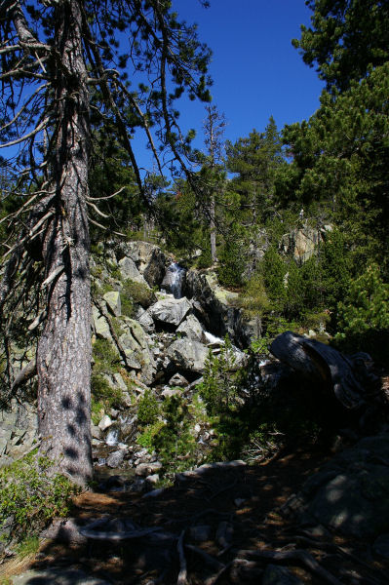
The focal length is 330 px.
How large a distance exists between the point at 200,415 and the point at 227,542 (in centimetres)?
886

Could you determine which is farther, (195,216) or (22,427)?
(22,427)

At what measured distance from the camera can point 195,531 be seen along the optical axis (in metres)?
2.62

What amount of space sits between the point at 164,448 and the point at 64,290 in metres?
4.38

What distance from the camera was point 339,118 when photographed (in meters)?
6.62

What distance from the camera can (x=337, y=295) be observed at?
46.4 ft

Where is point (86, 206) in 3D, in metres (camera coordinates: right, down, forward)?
(-1.45, -1.15, 4.37)

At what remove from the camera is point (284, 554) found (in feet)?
6.66

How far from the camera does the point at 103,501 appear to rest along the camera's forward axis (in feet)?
11.8

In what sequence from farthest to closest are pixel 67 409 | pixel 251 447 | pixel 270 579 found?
1. pixel 251 447
2. pixel 67 409
3. pixel 270 579

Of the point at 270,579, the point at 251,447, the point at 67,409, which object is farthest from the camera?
the point at 251,447

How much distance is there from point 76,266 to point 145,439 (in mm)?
7963

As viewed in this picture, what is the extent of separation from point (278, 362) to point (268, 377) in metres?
1.72

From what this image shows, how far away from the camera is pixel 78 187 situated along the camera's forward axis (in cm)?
429

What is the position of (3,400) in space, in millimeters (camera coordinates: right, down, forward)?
(-2550, 1437, 4359)

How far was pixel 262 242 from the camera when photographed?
23797 mm

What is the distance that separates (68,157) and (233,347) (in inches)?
580

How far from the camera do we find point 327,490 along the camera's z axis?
2756 mm

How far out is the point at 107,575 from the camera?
224 cm

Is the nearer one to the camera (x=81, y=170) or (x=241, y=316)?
(x=81, y=170)

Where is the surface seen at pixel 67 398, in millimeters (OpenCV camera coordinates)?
(-1437, 1200, 3705)

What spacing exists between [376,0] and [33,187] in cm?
806

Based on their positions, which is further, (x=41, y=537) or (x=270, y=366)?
(x=270, y=366)
